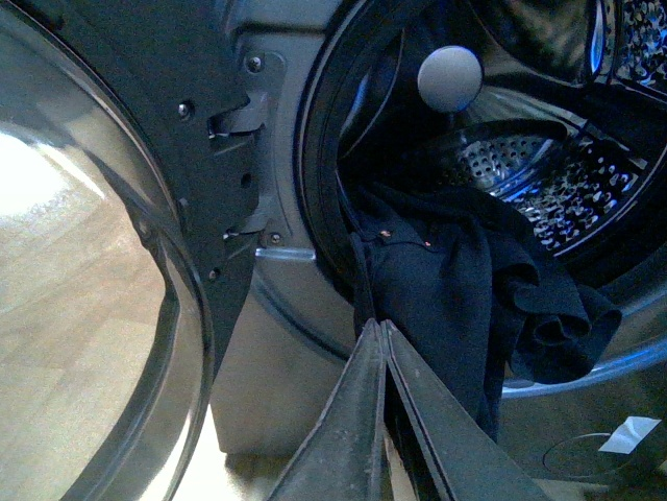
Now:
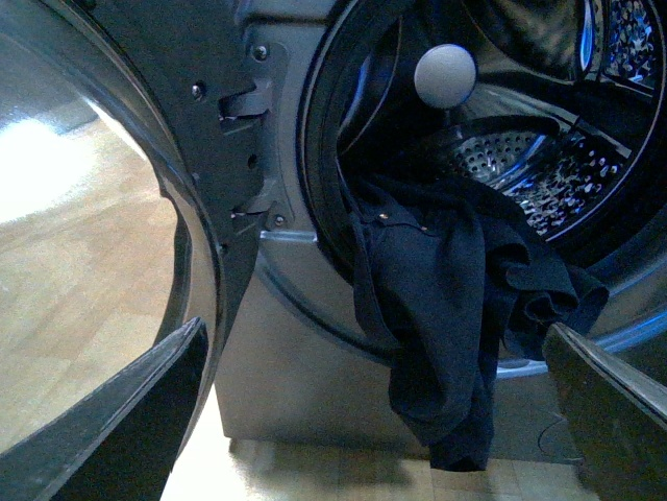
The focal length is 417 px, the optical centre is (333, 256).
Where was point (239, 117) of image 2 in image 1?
[231, 134]
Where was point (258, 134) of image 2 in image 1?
[252, 151]
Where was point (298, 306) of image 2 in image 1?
[296, 324]
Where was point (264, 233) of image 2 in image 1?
[259, 250]
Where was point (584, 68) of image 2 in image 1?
[594, 70]
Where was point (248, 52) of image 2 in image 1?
[241, 64]
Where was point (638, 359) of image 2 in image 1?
[651, 379]
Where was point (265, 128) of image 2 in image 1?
[259, 144]
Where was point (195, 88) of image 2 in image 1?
[182, 107]
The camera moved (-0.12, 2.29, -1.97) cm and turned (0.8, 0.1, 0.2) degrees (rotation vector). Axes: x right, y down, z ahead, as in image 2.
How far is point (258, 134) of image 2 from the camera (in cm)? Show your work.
In image 1: (252, 151)
Lens distortion: small
With the camera's turn undone = (252, 151) rotated by (-0.8, -0.1, -0.2) degrees = (251, 157)
Disparity in y = 157 - 134 = 23 px
Pixels from centre = 157 - 256 = -99 px
Depth = (focal length · move down - pixels from centre · move ahead) / disparity = (417 · 2.29 - (-99) · (-1.97)) / 23 = (954.93 - 195.03) / 23 = 759.9 / 23 = 33.0 cm
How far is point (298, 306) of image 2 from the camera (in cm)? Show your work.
In image 1: (296, 324)
Lens distortion: small
With the camera's turn undone = (296, 324) rotated by (-0.8, -0.1, -0.2) degrees = (295, 330)
Disparity in y = 330 - 306 = 24 px
Pixels from centre = 330 - 256 = 74 px
Depth = (focal length · move down - pixels from centre · move ahead) / disparity = (417 · 2.29 - 74 · (-1.97)) / 24 = (954.93 - (-145.78)) / 24 = 1100.71 / 24 = 45.9 cm
